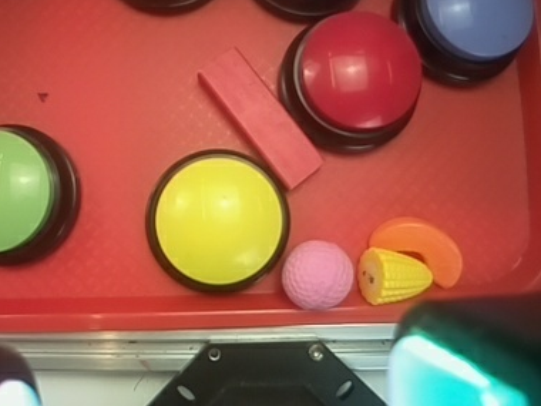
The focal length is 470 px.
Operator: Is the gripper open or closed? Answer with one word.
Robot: Open
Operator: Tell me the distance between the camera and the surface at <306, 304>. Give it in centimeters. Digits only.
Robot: 27.3
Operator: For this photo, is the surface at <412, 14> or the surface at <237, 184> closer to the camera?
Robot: surface at <237, 184>
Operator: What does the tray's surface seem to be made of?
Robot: It seems to be made of textured plastic.
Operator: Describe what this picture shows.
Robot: A robot's-eye view looks down on a red tray holding colourful round buttons, a rectangular block, a dimpled ball and toy food pieces, with parts of a dark gripper at the bottom edge.
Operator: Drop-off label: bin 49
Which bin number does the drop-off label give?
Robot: Bin 49
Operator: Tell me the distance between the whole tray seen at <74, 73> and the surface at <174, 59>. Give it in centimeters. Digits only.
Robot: 6.4
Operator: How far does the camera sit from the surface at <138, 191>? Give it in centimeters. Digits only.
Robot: 28.3
